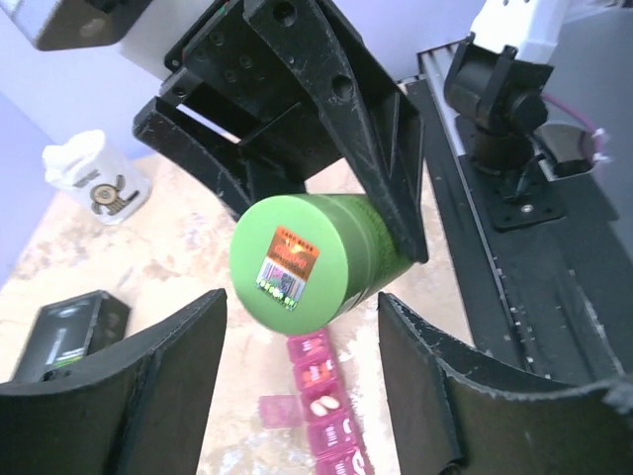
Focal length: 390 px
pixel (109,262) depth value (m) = 0.583
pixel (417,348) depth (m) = 0.095
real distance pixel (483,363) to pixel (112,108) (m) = 0.822
